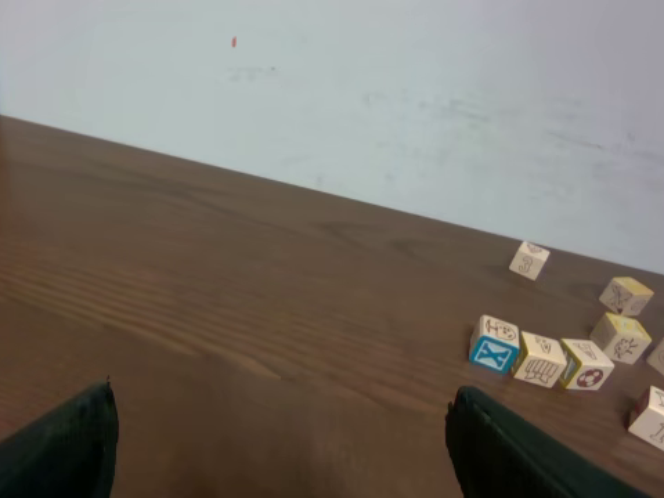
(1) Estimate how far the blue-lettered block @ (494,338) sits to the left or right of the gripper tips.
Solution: 6.6 in right
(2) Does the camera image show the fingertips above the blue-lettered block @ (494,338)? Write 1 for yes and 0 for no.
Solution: 0
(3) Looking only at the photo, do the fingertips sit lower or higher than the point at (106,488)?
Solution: higher
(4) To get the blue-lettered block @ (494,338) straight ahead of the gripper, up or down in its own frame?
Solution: down
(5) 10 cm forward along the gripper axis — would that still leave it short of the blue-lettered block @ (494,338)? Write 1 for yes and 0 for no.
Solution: 1
